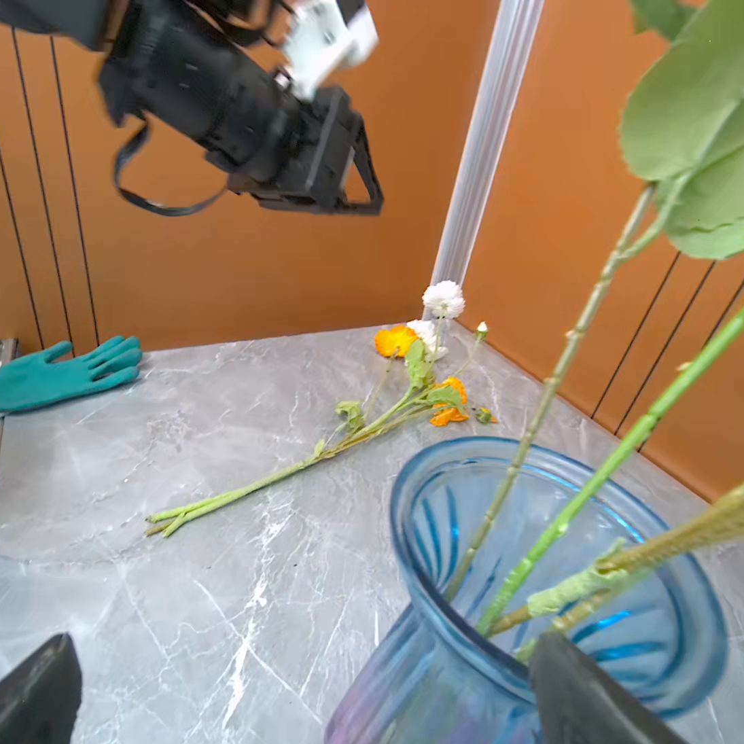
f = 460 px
How far off is the vase at pixel [431, 732] from the hand's fingertips (cm)?
11.2

